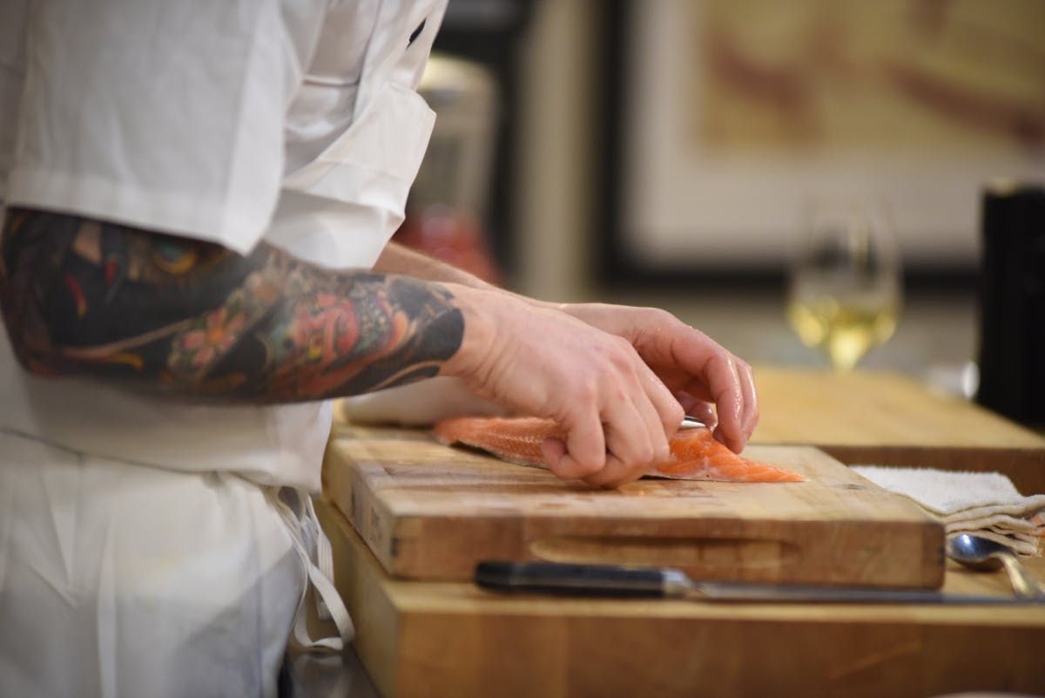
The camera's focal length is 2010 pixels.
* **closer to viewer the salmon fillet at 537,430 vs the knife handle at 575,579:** the knife handle
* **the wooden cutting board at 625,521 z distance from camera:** 120 cm
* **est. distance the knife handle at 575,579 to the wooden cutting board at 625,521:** 6 cm
